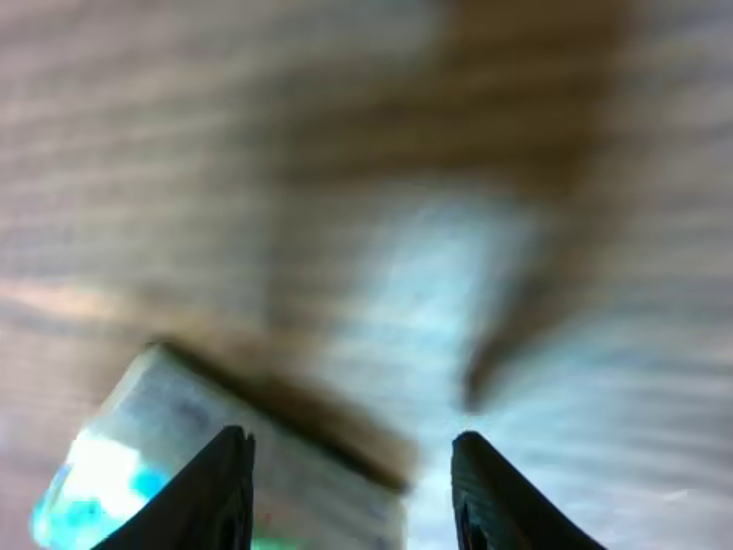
Query: What's the depth of the point at (361,349) in this frame?
(a) 10.1 cm
(b) 5.2 cm
(c) 1.3 cm
(d) 2.6 cm
Result: a
Query: How much distance separates the camera from the point at (75,29)?
(a) 13.4 cm
(b) 7.6 cm
Result: b
Query: camera to the point at (620,465) distance pls
(a) 6.3 cm
(b) 10.5 cm
(c) 3.8 cm
Result: b
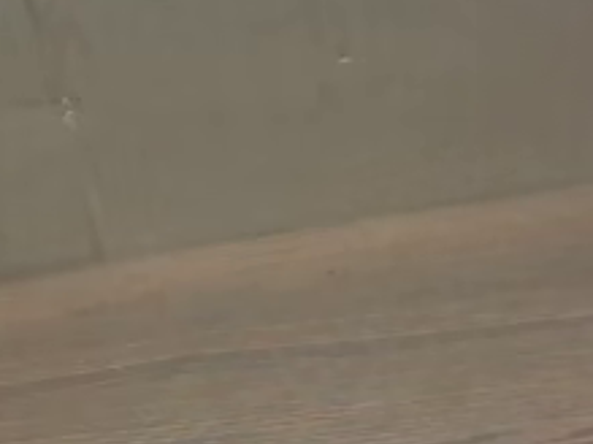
Query: What's the depth of the point at (445,226) in this frame?
(a) 60.3 cm
(b) 32.4 cm
Result: a
Query: How much distance separates the camera from the point at (542,258)?
(a) 37.1 cm
(b) 54.1 cm
(c) 25.5 cm
Result: b
Query: camera to the point at (383,255) distance pls
(a) 90.3 cm
(b) 57.8 cm
(c) 37.1 cm
Result: b
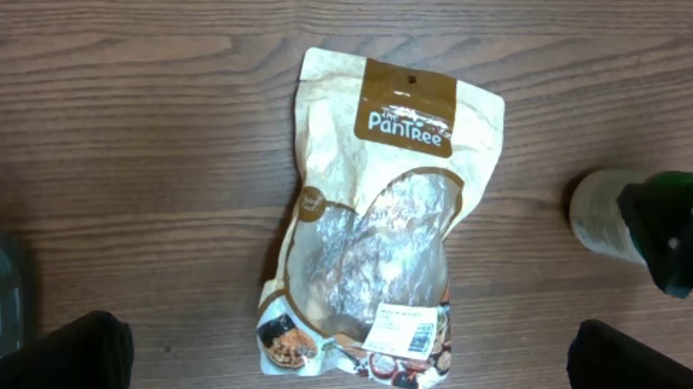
Query: What's the depth of the point at (526,217) in this frame?
(a) 13.9 cm
(b) 8.6 cm
(c) 36.6 cm
(d) 22.6 cm
Result: c
Query: How much distance separates the camera from the point at (158,124)?
(a) 32.0 cm
(b) 45.0 cm
Result: a
Query: camera to the point at (345,59) distance pls
(a) 32.9 cm
(b) 95.3 cm
(c) 56.0 cm
(d) 19.4 cm
Result: a
